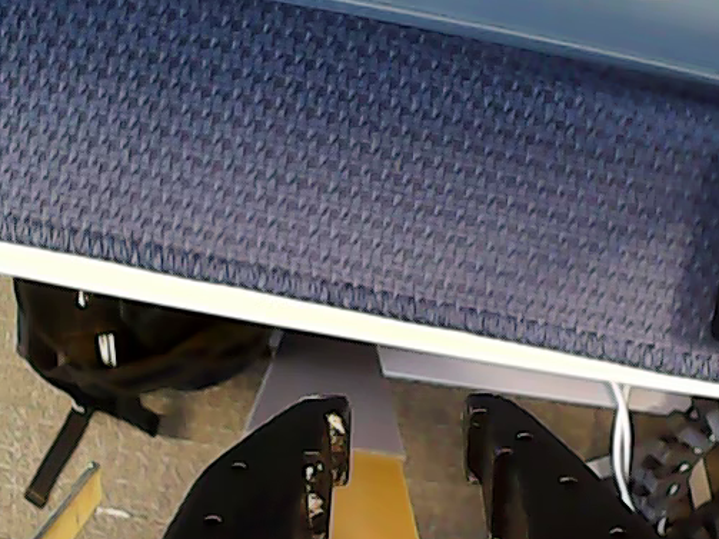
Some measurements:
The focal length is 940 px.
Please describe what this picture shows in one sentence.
The picture shows a blue-grey woven surface with a pale edge viewed from above, with two black gripper fingers in the foreground and a dark bag and a cable visible beyond the edge.

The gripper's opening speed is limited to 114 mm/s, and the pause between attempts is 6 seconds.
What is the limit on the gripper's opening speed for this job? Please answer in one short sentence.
The gripper's opening speed is limited to 114 mm/s.

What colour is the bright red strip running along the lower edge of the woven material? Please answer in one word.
White

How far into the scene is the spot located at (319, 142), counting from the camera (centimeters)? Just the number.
27.0

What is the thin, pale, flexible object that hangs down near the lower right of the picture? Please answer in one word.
Cable

